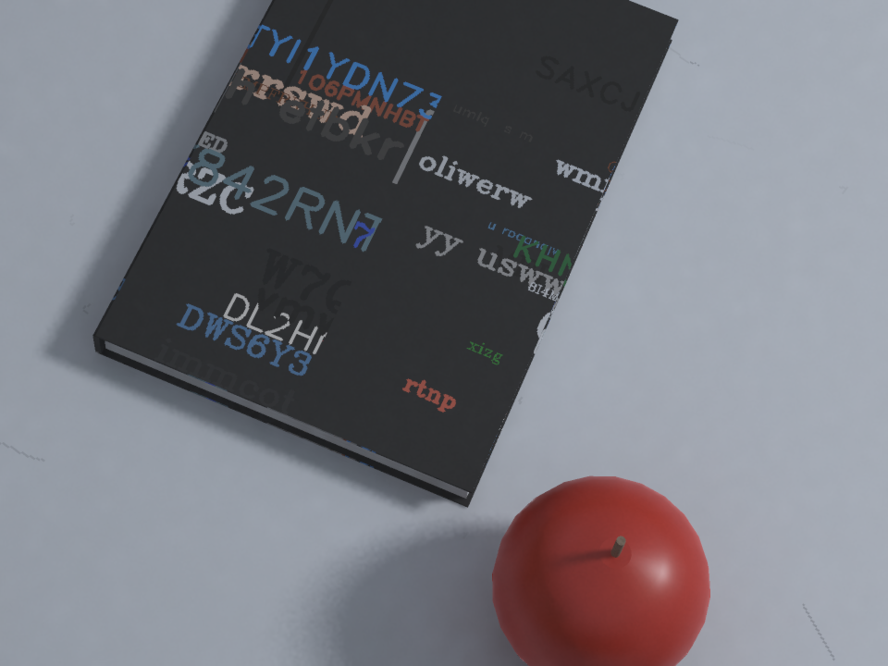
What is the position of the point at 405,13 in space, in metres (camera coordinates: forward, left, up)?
(0.701, 0.012, 0.101)

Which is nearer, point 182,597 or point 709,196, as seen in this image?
point 182,597

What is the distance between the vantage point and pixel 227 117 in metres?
0.681

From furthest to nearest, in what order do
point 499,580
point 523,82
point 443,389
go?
point 523,82, point 443,389, point 499,580

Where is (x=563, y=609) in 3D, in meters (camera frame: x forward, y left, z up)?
(0.587, -0.032, -0.073)

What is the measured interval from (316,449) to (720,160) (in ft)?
0.527

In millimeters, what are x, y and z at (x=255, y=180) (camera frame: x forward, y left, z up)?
(673, 57, 46)

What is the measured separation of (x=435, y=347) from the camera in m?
0.655

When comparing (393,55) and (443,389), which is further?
(393,55)

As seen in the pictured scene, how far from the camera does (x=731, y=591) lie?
2.115ft

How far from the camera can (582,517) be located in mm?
594

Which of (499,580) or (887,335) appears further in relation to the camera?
(887,335)

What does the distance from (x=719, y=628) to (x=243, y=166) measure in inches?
7.77

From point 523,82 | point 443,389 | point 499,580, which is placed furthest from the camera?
point 523,82

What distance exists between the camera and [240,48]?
70.7cm

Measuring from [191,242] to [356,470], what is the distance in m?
0.084

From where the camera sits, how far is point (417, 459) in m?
0.640

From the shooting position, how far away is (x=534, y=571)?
0.592 metres

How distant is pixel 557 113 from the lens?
0.690 metres

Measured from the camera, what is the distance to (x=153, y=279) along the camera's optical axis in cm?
65.7

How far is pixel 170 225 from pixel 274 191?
33mm

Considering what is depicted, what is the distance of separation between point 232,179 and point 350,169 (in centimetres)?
3.6

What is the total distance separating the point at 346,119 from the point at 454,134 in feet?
0.110
